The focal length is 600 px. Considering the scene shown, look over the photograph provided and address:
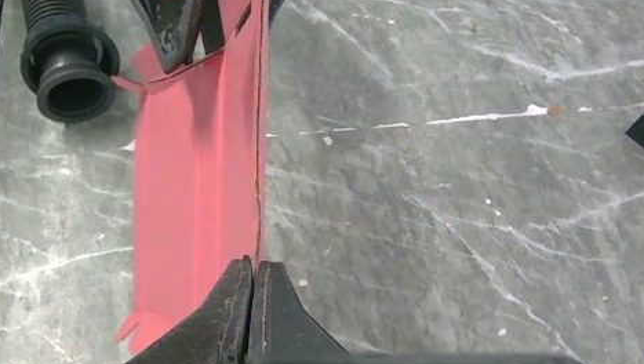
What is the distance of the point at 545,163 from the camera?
1.478 feet

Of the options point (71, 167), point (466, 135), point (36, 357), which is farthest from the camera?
point (466, 135)

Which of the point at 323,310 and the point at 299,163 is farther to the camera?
the point at 299,163

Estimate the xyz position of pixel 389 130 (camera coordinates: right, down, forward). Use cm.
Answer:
(5.0, -3.8, 45.5)

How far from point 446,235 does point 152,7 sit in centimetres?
25.7

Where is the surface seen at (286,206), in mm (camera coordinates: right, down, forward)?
(-26, 17, 420)

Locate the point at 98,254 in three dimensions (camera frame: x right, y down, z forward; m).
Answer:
(-0.151, 0.049, 0.394)

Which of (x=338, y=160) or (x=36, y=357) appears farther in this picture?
(x=338, y=160)

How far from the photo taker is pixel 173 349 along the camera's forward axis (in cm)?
8.7

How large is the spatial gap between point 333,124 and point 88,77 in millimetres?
179

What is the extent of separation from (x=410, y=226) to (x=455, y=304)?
2.37 inches

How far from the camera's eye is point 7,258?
1.273ft

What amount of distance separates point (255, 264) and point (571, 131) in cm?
38.9

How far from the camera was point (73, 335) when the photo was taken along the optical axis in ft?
1.21

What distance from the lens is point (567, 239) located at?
1.386 feet

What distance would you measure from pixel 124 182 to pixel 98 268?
0.215 ft

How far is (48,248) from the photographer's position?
39.3 cm

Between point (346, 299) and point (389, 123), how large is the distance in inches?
5.60

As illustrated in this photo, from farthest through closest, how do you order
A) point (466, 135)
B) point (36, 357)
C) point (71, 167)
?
point (466, 135), point (71, 167), point (36, 357)

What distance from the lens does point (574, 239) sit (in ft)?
1.39

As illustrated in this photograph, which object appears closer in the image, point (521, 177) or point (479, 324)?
point (479, 324)

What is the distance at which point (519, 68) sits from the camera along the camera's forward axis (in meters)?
0.49

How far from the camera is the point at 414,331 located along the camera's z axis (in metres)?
0.38
